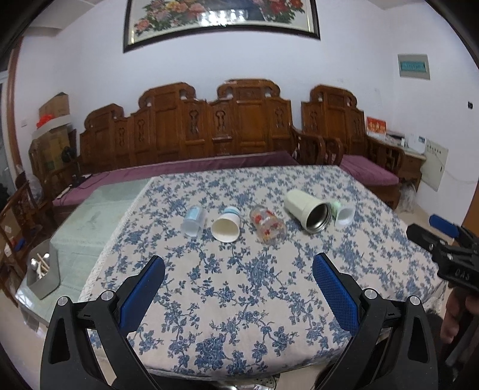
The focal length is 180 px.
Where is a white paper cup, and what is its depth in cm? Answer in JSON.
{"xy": [225, 229], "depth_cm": 44.6}
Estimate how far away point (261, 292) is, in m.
0.331
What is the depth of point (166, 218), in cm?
55.5
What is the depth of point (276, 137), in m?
1.456
